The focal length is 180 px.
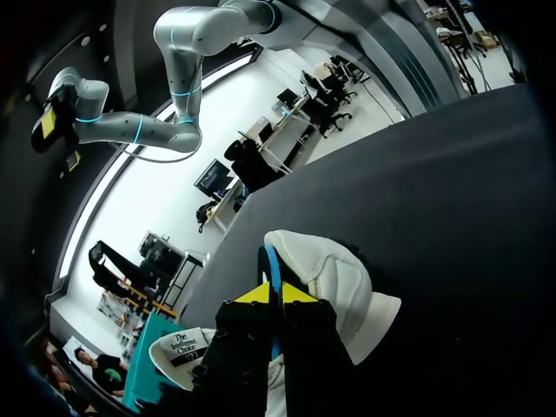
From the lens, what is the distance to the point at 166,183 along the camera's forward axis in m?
2.640

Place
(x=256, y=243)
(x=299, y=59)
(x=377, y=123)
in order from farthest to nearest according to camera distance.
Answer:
(x=299, y=59) > (x=377, y=123) > (x=256, y=243)

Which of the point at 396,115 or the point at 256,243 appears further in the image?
the point at 396,115

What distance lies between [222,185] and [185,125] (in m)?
2.505

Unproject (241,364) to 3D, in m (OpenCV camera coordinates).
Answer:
(-0.013, 0.057, 0.051)

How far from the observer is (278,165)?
11.285 ft

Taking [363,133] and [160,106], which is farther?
[160,106]

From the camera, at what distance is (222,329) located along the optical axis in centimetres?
6.6

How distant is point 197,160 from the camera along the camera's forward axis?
9.568 ft

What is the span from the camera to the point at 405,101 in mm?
438

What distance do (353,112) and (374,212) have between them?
340.7 centimetres

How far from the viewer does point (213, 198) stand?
2858mm

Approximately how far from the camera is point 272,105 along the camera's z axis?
369.9 centimetres

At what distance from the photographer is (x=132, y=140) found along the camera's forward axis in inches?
15.28

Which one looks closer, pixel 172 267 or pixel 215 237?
pixel 172 267

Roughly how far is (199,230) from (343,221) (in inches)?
113.31

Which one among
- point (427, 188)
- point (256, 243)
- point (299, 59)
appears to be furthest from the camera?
point (299, 59)

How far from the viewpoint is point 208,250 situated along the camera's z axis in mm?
2833

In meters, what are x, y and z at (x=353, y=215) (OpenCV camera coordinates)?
(0.110, 0.004, 0.248)

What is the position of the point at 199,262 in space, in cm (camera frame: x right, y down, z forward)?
(-122.5, 78.9, 265.3)

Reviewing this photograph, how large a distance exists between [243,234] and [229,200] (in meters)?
2.236

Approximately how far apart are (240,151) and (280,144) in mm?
1962

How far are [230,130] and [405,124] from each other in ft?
11.464
